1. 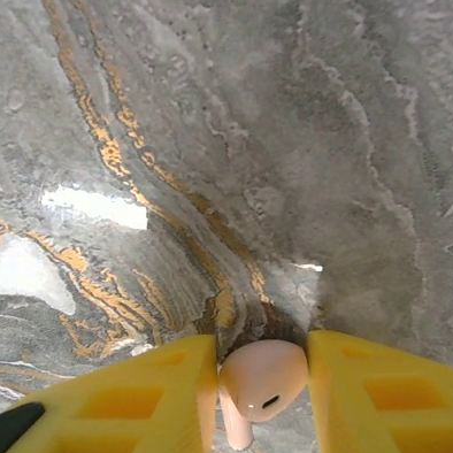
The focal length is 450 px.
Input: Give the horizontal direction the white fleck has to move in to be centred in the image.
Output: right
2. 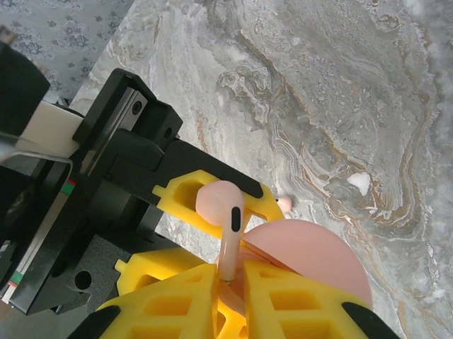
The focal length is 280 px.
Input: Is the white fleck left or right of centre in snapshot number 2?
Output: right
